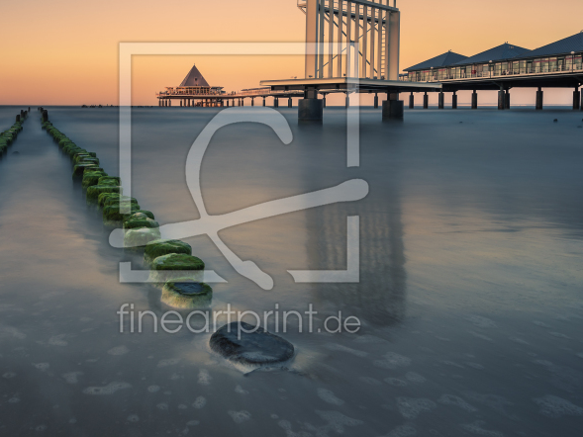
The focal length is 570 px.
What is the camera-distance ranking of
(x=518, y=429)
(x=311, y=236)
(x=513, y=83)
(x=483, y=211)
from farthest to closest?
(x=513, y=83), (x=483, y=211), (x=311, y=236), (x=518, y=429)

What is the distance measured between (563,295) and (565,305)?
0.32 meters

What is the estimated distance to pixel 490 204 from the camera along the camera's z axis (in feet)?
33.8

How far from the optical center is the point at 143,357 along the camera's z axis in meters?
3.63

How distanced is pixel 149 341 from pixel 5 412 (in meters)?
1.16

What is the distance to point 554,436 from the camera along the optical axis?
9.42 feet

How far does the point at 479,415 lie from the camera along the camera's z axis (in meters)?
3.04

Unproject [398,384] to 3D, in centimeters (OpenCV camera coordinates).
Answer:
(59, 94, 337)

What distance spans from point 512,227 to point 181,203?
17.4 feet

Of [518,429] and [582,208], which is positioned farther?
[582,208]

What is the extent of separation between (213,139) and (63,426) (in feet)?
92.1

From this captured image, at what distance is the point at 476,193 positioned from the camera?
11722mm

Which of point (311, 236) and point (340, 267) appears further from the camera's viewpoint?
point (311, 236)

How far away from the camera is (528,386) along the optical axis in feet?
11.1

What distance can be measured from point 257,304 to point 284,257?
1.57 m

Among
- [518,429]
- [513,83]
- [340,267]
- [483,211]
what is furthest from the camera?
[513,83]

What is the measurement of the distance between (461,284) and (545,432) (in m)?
2.53

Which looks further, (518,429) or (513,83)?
(513,83)

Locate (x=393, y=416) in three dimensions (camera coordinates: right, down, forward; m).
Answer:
(0.50, 1.00, 3.01)

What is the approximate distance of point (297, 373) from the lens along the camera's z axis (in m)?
3.47

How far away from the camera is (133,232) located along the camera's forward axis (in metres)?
6.54

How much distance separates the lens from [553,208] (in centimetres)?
984

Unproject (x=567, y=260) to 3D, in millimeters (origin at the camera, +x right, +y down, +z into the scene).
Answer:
(2840, 423, 6273)
